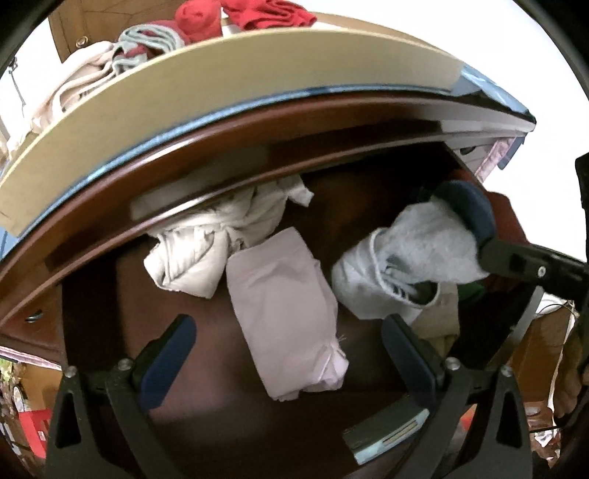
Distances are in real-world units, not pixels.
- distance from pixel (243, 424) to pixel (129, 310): 0.137 m
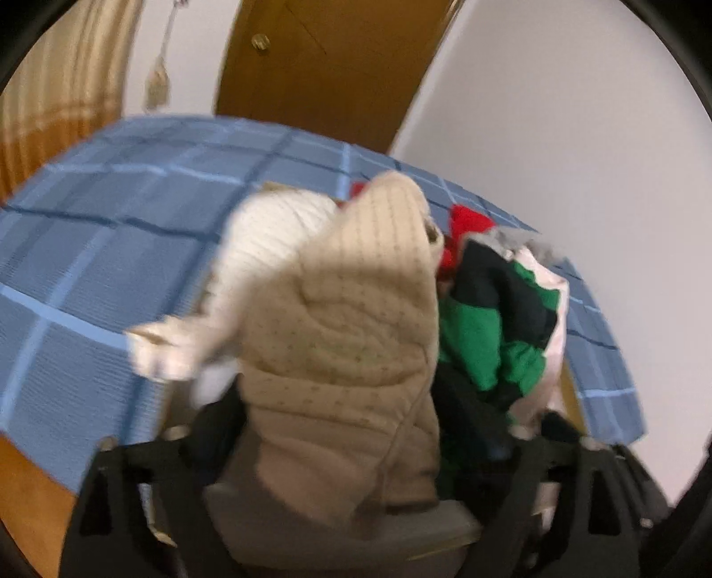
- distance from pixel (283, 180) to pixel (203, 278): 0.149 m
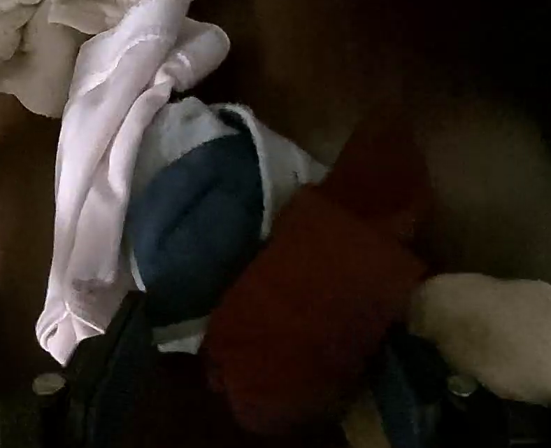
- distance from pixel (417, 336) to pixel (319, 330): 0.022 m
